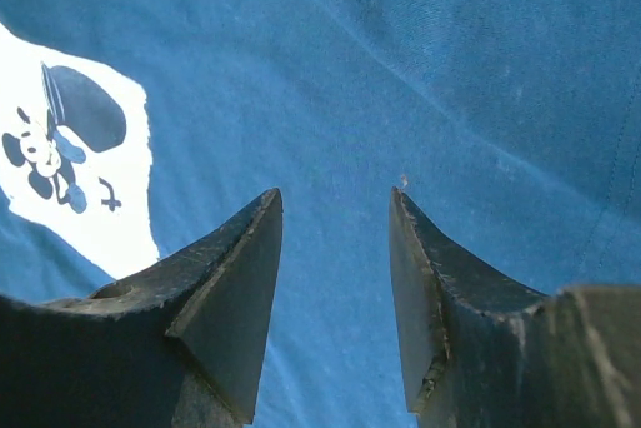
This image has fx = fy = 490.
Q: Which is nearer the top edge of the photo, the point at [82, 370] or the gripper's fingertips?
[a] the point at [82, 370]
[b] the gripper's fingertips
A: b
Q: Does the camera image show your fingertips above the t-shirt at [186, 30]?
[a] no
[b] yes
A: a
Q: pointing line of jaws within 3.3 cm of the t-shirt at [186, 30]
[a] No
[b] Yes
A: a
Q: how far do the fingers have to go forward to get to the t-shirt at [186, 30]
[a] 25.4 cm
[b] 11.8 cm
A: b
